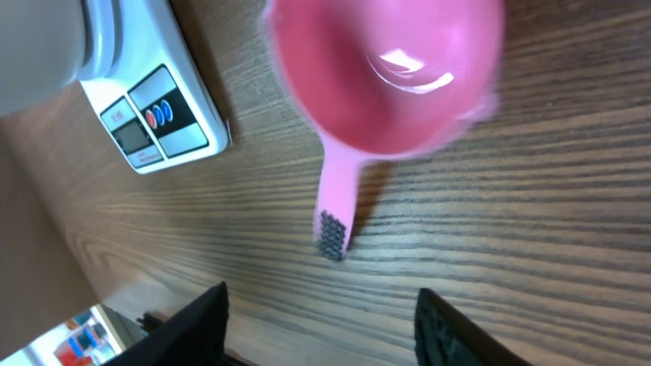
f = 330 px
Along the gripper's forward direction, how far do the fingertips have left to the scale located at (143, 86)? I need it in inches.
Roughly 6.1 inches
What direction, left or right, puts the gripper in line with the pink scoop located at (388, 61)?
Right
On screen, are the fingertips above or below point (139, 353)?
Above
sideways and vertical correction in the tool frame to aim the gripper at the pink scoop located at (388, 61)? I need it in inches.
Right: 1.0 inches, up: 2.4 inches
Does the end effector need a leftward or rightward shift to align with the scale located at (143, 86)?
Left
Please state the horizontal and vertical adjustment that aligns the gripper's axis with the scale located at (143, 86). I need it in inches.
Left: 4.8 inches, up: 1.5 inches
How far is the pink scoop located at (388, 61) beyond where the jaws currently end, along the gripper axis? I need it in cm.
Roughly 6.1 centimeters
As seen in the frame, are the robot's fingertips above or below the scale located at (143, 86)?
Below
